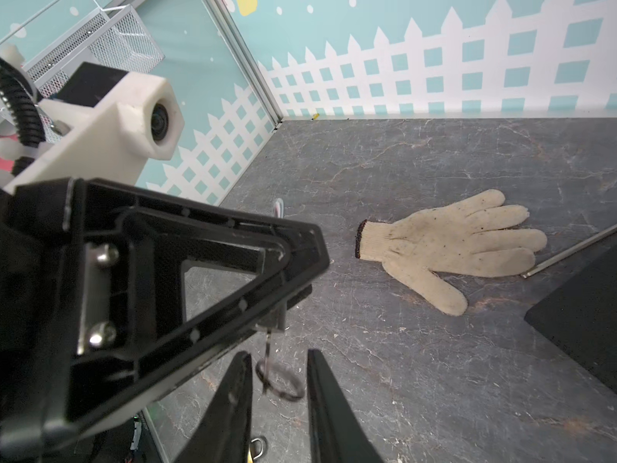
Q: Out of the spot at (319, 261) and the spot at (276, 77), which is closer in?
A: That's the spot at (319, 261).
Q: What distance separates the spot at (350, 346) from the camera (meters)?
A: Approximately 0.366 metres.
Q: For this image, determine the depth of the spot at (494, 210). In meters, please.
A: That's 0.378 metres.
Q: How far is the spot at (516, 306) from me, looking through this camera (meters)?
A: Looks like 0.323 metres.
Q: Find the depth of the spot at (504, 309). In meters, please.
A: The spot at (504, 309) sits about 0.325 metres away.
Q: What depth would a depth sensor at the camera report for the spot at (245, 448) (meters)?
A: 0.079 metres, roughly.
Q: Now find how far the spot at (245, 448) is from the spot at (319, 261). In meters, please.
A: I'd say 0.058 metres.
